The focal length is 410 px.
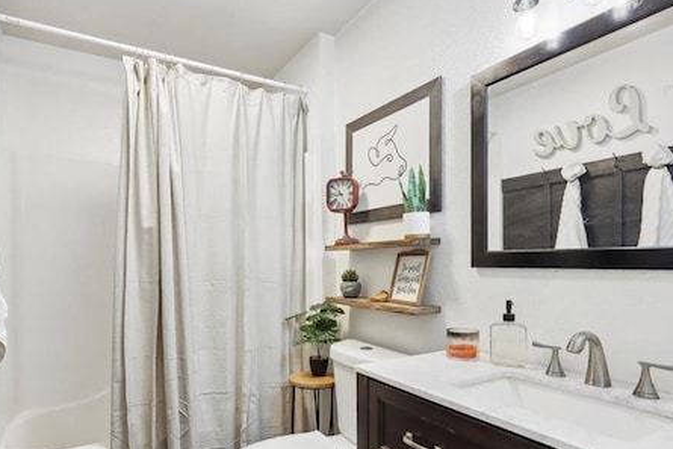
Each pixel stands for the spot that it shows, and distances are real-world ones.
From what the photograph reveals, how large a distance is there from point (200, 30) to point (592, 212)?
79.5 inches

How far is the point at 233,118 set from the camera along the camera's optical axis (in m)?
2.10

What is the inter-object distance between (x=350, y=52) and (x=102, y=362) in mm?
2278

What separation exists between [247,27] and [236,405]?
1.96 m

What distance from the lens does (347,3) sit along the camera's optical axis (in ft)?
6.82

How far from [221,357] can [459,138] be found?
1444 millimetres

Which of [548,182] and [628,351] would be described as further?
[548,182]

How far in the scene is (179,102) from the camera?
195 centimetres

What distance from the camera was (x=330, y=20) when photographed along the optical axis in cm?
221

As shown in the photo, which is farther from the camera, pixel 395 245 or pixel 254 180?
pixel 254 180

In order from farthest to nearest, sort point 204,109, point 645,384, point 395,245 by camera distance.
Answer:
point 204,109 > point 395,245 > point 645,384

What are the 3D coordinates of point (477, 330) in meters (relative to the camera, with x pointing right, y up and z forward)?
(0.49, -0.38, 1.47)

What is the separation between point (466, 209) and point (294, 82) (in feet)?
4.89

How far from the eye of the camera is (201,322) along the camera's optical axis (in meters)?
1.90

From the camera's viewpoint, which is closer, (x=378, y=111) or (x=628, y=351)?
(x=628, y=351)

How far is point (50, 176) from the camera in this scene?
2254 mm

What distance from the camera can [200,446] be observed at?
1817 millimetres

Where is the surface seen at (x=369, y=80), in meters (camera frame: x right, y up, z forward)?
(0.15, 0.69, 2.08)

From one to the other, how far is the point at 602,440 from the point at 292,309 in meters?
1.57

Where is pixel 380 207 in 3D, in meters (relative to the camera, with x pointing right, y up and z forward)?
(0.20, 0.07, 1.98)

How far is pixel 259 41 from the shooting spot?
2.36m

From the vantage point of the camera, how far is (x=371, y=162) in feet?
6.73

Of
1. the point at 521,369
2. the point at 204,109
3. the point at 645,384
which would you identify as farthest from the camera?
the point at 204,109
